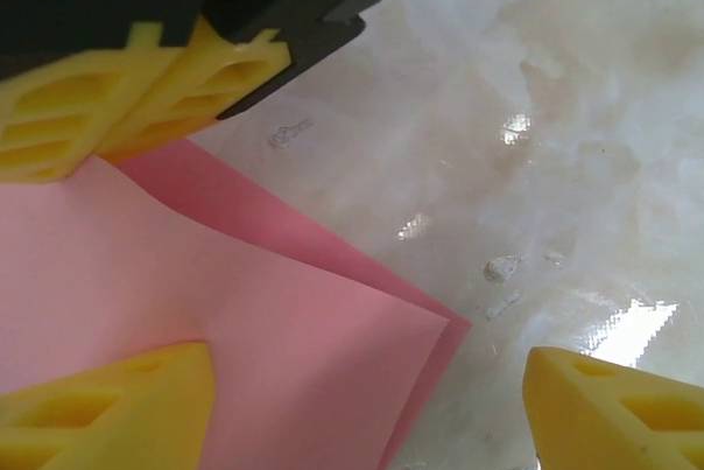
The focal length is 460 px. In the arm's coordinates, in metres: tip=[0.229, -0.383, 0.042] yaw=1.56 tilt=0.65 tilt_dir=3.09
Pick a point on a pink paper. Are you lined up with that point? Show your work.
Pink paper: at (180, 173)
Where the gripper would land if it went straight down: (366, 353)
Offset right in the image ~ -0.054 m
Offset up in the image ~ 0.048 m
Image right, in the arm's axes = (cos(yaw), sin(yaw)) = (cos(1.56), sin(1.56)) = (0.011, 1.000)
Image up, in the arm's axes = (-sin(yaw), cos(yaw)) = (-1.000, 0.011)
Move = offset right * image right + offset up * image up = -0.054 * (0.011, 1.000) + 0.048 * (-1.000, 0.011) = (-0.049, -0.053) m
Goal = tip + move = (0.229, -0.383) + (-0.049, -0.053) = (0.180, -0.436) m
Length of the move = sqrt((-0.049)**2 + (-0.053)**2) = 0.072 m
Lined up (within 0.02 m)? 0.072 >= 0.02, so no
